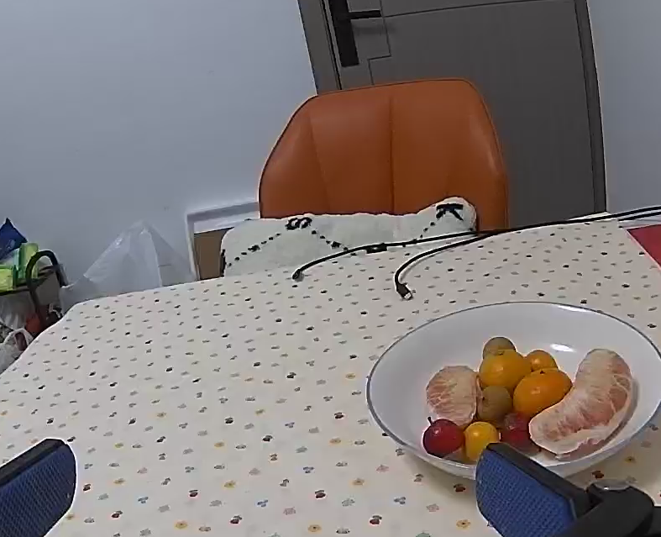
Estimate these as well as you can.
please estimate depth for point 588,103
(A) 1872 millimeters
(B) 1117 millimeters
A
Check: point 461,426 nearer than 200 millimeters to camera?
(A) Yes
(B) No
B
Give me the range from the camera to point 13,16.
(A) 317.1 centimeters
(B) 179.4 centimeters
B
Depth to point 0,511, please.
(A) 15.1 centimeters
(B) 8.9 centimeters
B
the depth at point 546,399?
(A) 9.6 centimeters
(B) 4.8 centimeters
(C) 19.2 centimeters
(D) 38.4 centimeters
D
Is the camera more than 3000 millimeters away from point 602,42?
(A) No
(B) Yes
A
